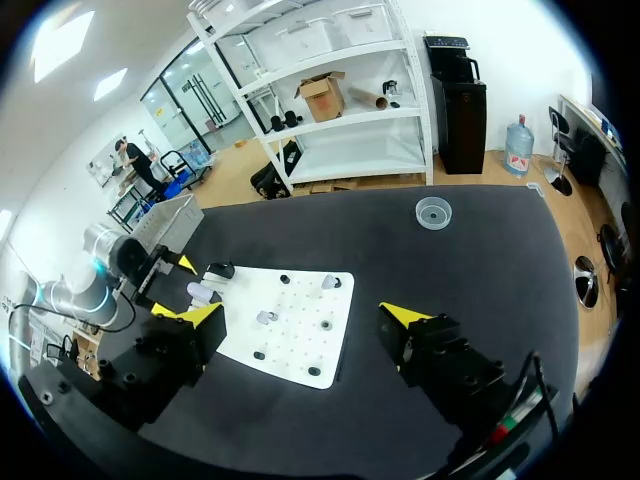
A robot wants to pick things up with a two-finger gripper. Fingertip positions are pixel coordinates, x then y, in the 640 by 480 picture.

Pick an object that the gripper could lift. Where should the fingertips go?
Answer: [[408, 210], [457, 216]]

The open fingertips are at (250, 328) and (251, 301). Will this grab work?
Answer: No

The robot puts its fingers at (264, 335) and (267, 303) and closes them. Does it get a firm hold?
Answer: Yes

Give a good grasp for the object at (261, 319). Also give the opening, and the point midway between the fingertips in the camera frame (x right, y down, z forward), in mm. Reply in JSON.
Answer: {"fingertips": [[267, 330], [268, 307]], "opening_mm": 35, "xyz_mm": [-57, 121, 281]}

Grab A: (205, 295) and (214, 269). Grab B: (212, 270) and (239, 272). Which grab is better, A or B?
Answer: B

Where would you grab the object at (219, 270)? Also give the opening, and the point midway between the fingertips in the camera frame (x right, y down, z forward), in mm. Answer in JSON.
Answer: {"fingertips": [[211, 283], [233, 261]], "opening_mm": 62, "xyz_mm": [-162, 74, 374]}

